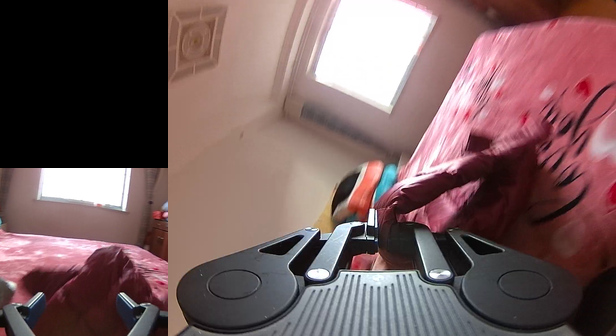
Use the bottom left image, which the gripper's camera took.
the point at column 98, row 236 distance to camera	255 centimeters
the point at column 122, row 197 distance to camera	253 centimeters
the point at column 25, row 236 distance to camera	149 centimeters
